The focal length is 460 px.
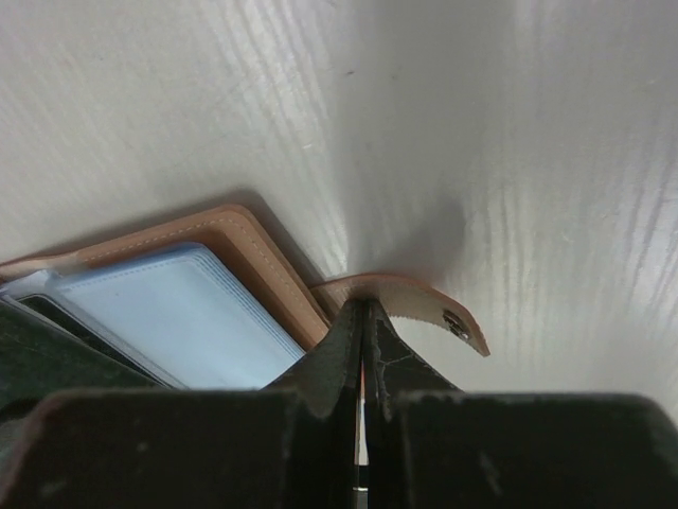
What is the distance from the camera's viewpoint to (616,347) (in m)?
0.15

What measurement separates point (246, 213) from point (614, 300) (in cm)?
11.2

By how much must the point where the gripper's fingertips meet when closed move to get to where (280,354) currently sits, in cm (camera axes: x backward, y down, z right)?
(-1.4, 1.8, -2.8)

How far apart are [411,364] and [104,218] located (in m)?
0.10

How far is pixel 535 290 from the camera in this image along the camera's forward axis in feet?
0.44

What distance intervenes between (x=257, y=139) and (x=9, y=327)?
126mm

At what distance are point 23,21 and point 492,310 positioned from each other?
0.452 feet

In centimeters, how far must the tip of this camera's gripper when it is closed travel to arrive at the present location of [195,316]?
5.4

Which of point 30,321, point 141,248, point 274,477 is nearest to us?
point 274,477

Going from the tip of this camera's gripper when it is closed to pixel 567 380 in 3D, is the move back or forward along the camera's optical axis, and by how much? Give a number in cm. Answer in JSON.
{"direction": "forward", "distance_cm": 2.2}

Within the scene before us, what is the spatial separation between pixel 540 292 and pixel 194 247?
10.2cm

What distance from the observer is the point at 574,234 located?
0.12 metres

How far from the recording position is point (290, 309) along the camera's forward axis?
0.482ft

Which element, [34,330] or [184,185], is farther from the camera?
[34,330]

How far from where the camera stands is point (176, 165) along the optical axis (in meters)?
0.12

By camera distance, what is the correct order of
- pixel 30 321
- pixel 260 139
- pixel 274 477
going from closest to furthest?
1. pixel 274 477
2. pixel 260 139
3. pixel 30 321

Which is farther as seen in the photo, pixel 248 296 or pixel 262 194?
pixel 248 296

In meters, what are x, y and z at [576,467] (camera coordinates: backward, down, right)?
(-0.029, 0.014, 0.016)

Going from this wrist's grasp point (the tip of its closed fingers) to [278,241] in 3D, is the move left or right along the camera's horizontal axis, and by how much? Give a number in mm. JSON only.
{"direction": "left", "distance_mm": 25}

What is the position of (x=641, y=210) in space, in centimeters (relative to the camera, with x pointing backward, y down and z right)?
(-10.8, -1.1, 7.5)

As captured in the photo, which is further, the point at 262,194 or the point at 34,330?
the point at 34,330

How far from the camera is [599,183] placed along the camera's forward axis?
104 mm

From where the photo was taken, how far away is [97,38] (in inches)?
3.69

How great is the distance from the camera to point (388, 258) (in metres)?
0.13

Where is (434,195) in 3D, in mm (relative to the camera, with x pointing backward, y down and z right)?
(-113, -15, 24)

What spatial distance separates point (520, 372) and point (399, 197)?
0.322 ft

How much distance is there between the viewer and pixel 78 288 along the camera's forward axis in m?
0.15
